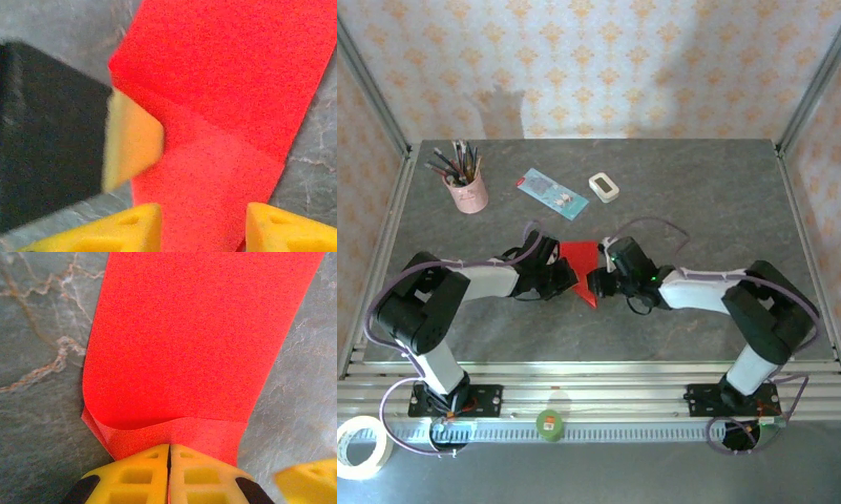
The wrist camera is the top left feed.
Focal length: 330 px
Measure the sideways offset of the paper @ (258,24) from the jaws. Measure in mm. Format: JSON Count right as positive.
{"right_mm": 23}

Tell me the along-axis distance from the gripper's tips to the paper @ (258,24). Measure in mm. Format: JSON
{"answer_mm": 66}

